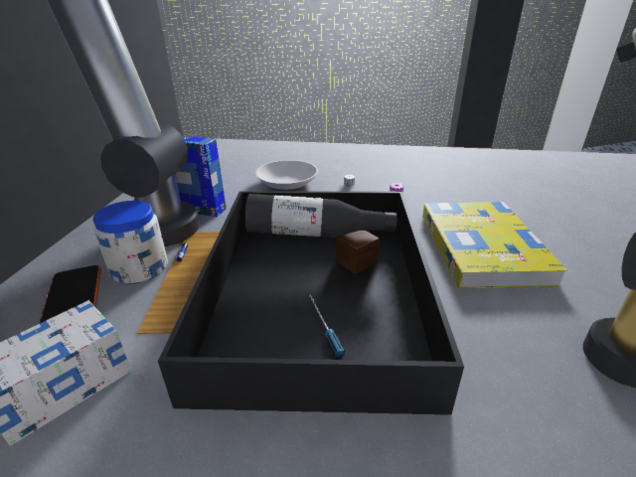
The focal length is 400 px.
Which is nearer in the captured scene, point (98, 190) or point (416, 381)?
point (416, 381)

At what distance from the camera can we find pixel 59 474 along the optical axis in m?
0.374

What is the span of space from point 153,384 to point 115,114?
40.8cm

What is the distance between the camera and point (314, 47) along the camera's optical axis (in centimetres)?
267.9

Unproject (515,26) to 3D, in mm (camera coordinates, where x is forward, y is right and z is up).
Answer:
(1713, 851, 915)

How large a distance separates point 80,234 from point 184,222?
216mm

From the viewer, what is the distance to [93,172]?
2.914 feet

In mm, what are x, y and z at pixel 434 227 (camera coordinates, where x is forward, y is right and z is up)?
(717, 211, 21)

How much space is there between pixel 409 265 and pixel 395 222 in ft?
0.240

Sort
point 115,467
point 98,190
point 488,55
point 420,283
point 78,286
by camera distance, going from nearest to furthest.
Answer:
1. point 115,467
2. point 420,283
3. point 78,286
4. point 98,190
5. point 488,55

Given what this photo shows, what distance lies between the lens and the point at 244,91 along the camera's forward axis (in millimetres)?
2684

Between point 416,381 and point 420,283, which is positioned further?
point 420,283

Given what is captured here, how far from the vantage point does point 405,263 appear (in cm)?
65.4

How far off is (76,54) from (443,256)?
2.110ft

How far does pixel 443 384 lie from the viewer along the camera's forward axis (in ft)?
1.301

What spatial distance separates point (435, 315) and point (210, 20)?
8.334 ft

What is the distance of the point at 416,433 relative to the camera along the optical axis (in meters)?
0.404

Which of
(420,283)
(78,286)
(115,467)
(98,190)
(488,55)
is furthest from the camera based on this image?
(488,55)

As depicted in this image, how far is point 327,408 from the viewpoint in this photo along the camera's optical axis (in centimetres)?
42.3

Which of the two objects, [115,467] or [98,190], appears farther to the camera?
[98,190]

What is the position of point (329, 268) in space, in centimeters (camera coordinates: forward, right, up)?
(64.5, 1.9, -4.9)

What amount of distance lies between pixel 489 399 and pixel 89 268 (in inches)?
23.99

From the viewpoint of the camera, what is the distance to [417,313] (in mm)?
552
